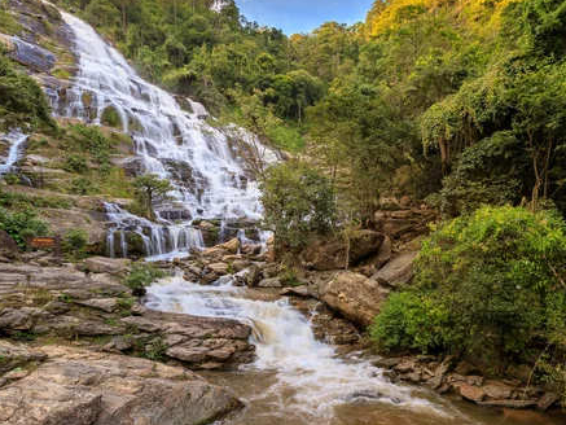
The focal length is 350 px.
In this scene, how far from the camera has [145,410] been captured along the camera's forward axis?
17.4 feet

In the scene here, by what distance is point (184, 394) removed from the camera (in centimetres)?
589

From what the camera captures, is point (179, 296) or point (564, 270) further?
point (179, 296)

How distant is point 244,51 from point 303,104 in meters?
10.9

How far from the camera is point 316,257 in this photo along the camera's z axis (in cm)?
1527

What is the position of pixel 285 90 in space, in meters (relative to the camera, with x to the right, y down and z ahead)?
(0.43, -15.14, 43.27)

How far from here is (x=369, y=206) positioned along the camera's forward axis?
16.0m

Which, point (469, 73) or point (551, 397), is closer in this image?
point (551, 397)

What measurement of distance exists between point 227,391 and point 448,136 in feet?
31.4

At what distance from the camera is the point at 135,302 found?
9.35m

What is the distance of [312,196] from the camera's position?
14.9m

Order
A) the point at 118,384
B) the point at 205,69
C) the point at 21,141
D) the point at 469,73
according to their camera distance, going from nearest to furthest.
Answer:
the point at 118,384 → the point at 469,73 → the point at 21,141 → the point at 205,69

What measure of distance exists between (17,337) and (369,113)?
500 inches

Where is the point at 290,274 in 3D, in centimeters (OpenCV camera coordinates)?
(34, 239, 1368)

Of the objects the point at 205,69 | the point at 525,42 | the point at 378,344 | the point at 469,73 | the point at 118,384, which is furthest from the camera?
the point at 205,69

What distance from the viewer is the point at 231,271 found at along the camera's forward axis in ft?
47.9

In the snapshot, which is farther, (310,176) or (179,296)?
(310,176)

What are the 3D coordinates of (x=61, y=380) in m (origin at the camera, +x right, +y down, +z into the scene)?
(-3.19, 2.42, 5.28)

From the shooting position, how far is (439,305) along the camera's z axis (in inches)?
308

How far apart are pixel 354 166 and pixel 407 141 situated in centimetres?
243

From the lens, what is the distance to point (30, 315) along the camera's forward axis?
293 inches

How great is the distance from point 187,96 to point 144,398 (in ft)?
120

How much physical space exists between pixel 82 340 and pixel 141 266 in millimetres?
3310
